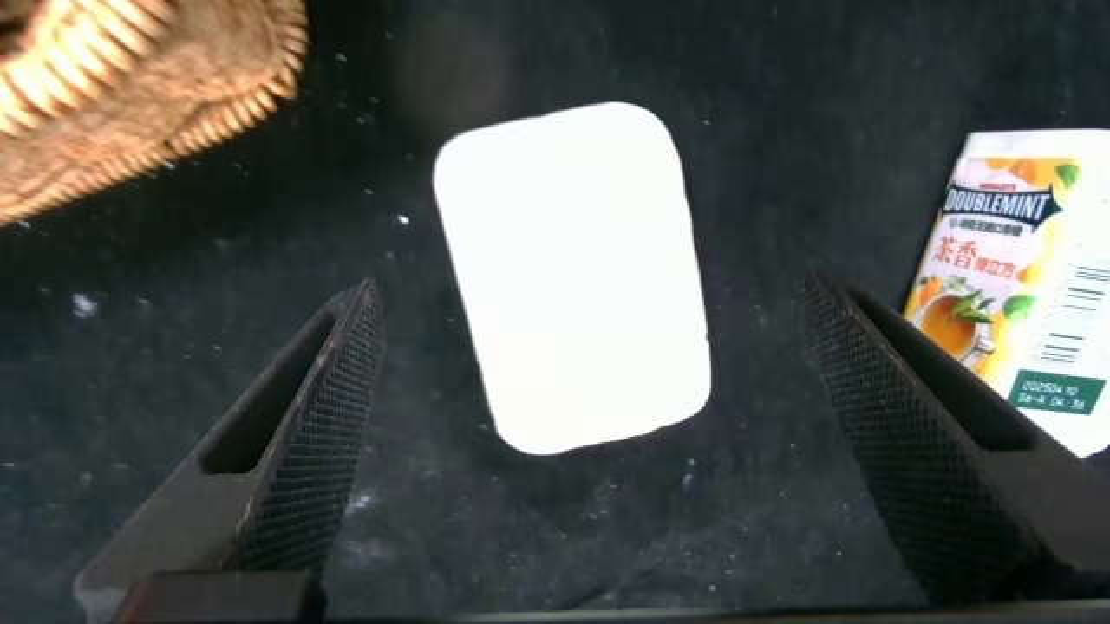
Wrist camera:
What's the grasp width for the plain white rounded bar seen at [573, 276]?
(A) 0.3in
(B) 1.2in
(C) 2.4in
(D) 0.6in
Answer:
C
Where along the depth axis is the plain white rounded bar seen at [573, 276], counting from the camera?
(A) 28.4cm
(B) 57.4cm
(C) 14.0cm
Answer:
C
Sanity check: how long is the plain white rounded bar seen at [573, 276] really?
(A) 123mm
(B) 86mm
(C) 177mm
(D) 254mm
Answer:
B
